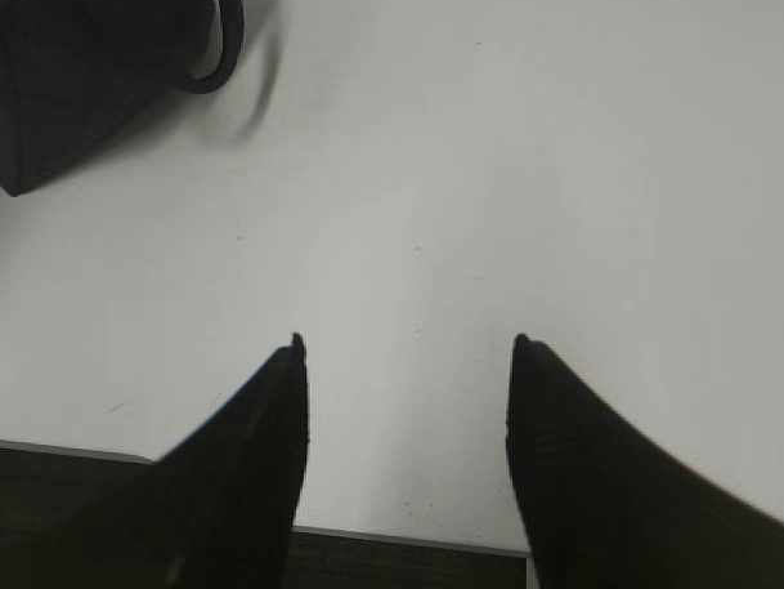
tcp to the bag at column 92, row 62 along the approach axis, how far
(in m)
0.283 meters
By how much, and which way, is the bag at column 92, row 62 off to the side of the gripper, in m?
left: 0.176 meters
